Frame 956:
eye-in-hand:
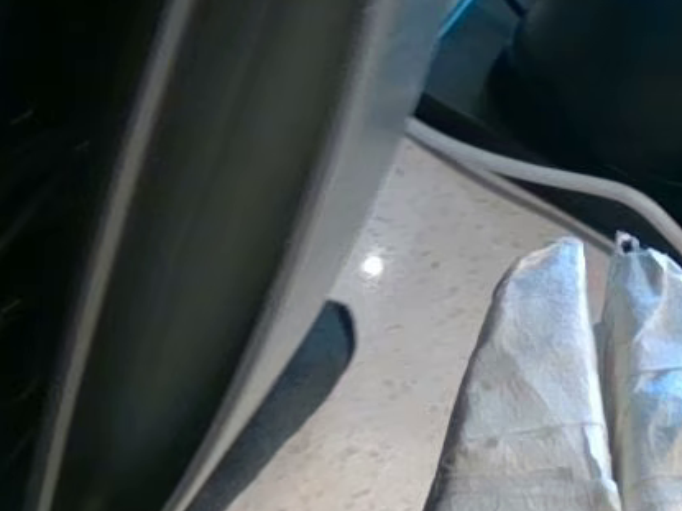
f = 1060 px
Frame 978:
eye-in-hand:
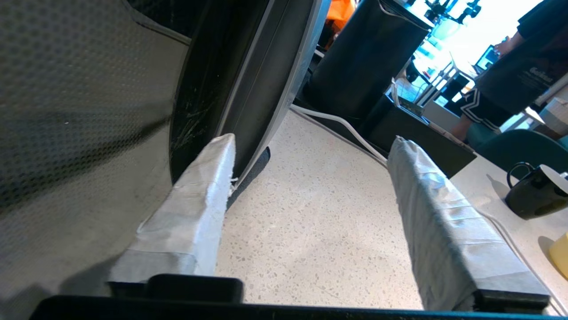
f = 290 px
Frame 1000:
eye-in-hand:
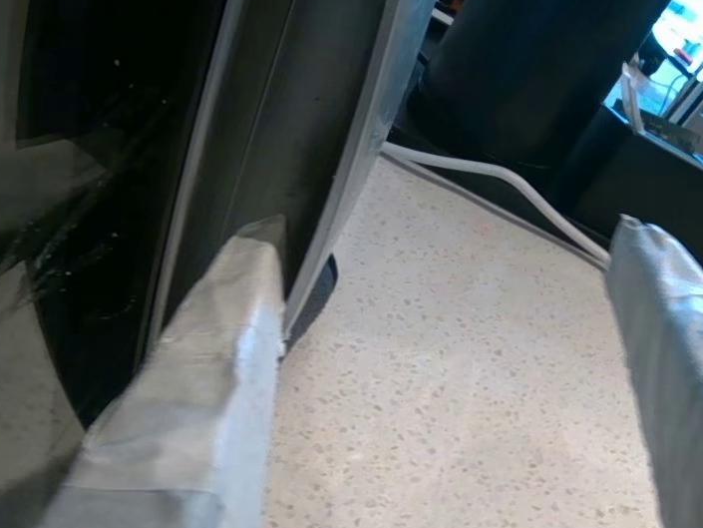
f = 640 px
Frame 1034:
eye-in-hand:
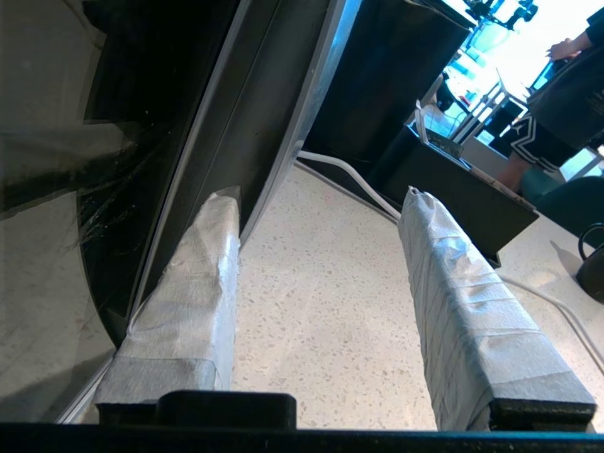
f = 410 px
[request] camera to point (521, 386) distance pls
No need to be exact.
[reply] Roughly 7 cm.
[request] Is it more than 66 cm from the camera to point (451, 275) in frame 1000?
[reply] No.
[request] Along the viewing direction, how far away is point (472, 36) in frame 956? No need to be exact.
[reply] It's about 57 cm away.
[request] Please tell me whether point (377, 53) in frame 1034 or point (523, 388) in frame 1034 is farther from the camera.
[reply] My answer is point (377, 53) in frame 1034.
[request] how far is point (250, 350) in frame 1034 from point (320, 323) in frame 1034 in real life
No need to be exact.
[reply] 7 cm or so.
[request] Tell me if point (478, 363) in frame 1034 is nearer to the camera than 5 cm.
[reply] No.
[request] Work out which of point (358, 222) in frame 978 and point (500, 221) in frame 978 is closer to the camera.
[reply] Point (358, 222) in frame 978, I think.
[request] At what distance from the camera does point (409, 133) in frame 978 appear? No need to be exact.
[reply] Its depth is about 48 cm.
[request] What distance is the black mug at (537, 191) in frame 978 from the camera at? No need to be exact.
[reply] Somewhere near 57 cm.
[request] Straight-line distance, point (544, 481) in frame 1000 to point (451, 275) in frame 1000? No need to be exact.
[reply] About 14 cm.
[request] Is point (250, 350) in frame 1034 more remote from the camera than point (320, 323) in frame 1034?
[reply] No.
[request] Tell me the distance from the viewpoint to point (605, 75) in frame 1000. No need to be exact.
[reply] It's 43 cm away.
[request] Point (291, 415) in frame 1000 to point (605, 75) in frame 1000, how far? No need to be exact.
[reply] Just about 32 cm.
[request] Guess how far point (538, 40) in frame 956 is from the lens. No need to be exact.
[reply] It's about 52 cm away.
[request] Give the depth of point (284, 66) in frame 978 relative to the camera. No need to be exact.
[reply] About 14 cm.
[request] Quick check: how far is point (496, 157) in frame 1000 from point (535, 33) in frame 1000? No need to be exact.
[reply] My estimate is 9 cm.
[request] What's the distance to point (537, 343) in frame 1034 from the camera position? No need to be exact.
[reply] Close to 8 cm.
